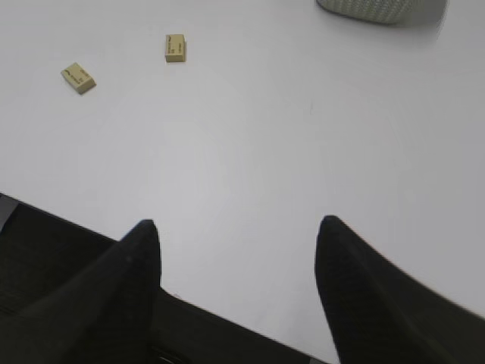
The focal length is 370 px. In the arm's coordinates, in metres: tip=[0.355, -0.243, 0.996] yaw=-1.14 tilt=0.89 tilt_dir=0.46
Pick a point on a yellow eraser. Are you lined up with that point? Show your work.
Yellow eraser: at (74, 75)
Spot straight below the gripper: (247, 311)
Offset right in the image ≈ -0.181 m
Offset up in the image ≈ 0.244 m
Image right, in the arm's axes = (cos(yaw), sin(yaw)) = (cos(-1.14), sin(-1.14)) = (0.418, -0.909)
Image up, in the arm's axes = (-sin(yaw), cos(yaw)) = (0.909, 0.418)
Move = offset right · image right + offset up · image up = -0.181 · (0.418, -0.909) + 0.244 · (0.909, 0.418) = (0.146, 0.267) m
Goal = tip + move = (0.355, -0.243) + (0.146, 0.267) = (0.501, 0.024) m
Distance to move = √(0.146² + 0.267²) = 0.304 m
Lined up (within 0.02 m)? 0.304 ≥ 0.02, so no
